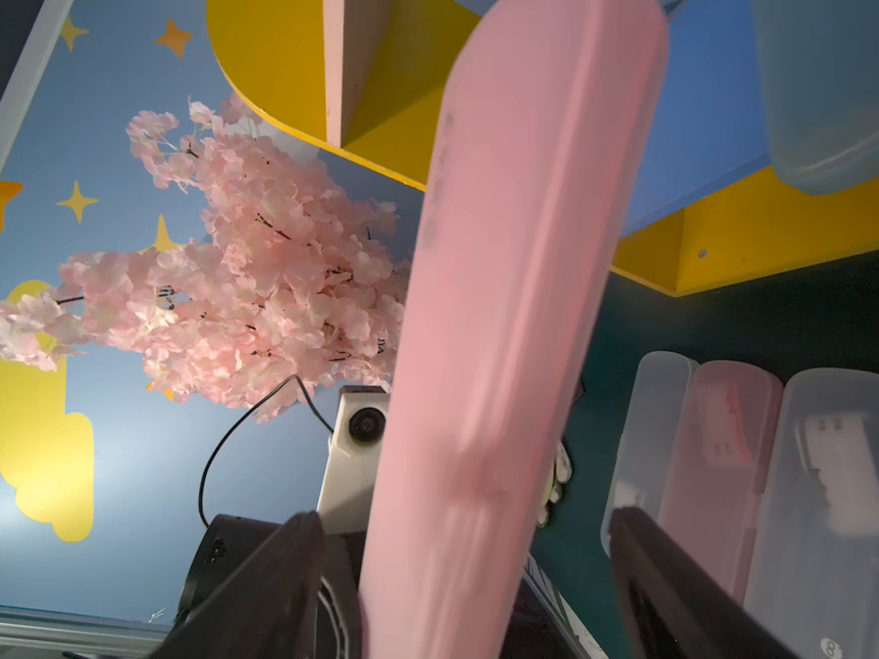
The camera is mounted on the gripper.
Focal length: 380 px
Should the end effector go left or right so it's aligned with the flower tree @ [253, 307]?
Hmm, left.
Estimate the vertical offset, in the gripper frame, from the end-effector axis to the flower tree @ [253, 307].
It's 0.081 m down.
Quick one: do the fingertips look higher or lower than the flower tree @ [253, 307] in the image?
In the image, the fingertips appear lower than the flower tree @ [253, 307].
